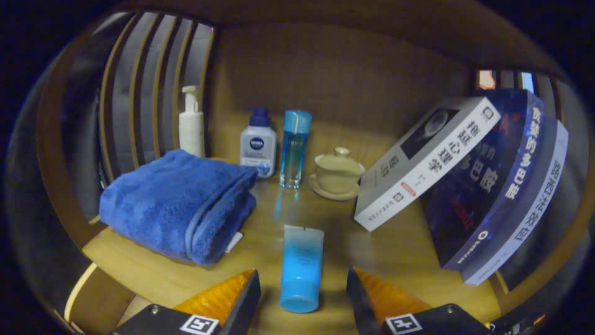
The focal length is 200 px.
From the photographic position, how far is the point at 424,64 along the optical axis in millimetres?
283

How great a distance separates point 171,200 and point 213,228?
5.5 cm

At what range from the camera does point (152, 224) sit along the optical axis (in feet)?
0.486

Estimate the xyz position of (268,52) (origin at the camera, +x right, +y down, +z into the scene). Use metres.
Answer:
(-0.058, -0.258, 0.330)

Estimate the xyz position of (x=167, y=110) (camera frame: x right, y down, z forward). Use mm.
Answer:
(-215, -118, 278)

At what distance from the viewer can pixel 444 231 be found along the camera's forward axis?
0.701 feet

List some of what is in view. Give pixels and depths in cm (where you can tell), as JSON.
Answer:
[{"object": "wooden countertop", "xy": [389, 256], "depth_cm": 20.3}, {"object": "folded blue towel", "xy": [178, 203], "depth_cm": 16.6}, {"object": "blue cap", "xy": [260, 118], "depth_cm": 31.8}, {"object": "clear blue bottle", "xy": [295, 149]}, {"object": "white pump bottle", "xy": [192, 123], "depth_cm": 30.8}, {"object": "saucer", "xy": [338, 197], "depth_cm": 30.2}]

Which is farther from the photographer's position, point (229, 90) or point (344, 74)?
point (229, 90)

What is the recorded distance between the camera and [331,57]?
1.039 ft

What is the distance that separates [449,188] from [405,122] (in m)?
0.164

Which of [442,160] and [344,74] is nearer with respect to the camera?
[442,160]

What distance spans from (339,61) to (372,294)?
38.3 centimetres

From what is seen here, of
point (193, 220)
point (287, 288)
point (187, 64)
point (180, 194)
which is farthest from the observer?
point (187, 64)

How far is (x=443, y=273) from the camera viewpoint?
16.9cm

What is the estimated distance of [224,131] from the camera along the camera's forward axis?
0.407 m

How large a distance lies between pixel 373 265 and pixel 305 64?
0.378m

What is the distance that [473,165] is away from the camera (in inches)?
7.46

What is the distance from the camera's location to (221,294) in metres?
0.088
